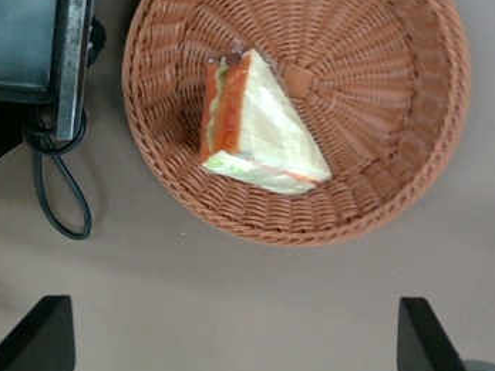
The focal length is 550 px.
[request] State the lateral offset of the sandwich at 265,127 with respect to the gripper tips. Give it in cm.
[reply] 0.1 cm right
[request] Compute the distance along the gripper's forward axis from the finger tips to the basket at 391,34. Give it in cm.
[reply] 34.1 cm
[request] Sideways, where's the basket at 391,34 compared to the fingertips? Give it in cm.
[reply] 11.2 cm right
[request] Would moving the gripper 60 cm in its pointing direction leave it still before the sandwich at 265,127? Write 1 for yes and 0 for no.
[reply] 0
